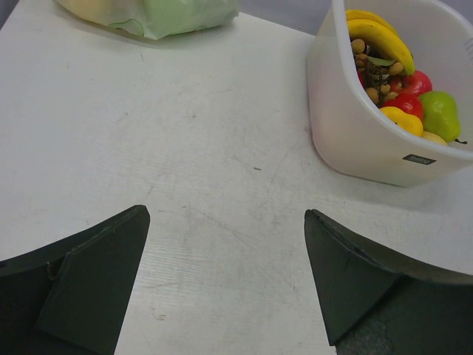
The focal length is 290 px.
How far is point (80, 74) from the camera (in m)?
0.412
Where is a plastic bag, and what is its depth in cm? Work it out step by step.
Position in the image: (150, 18)
Edge pixels: (85, 19), (231, 19)
Span in the image = 231 − 85 = 146 px
Actual span ≈ 23.9 cm
Depth = focal length × actual span / span in the image = 290 × 23.9 / 146 = 47.5 cm
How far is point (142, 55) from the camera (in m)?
0.458
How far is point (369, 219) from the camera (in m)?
0.446
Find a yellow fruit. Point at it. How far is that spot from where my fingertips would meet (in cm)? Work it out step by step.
Where the fingertips would meet: at (225, 214), depth ≈ 14.9 cm
Yellow fruit: at (375, 35), depth ≈ 47.4 cm
Forward = object depth − fingertip depth = 47.4 − 14.9 = 32.5 cm
Right of the fingertips ≈ 23.6 cm
Down from the fingertips ≈ -25.8 cm
Total distance = √(forward² + right² + down²) = √(32.5² + 23.6² + (-25.8)²) = 47.7 cm
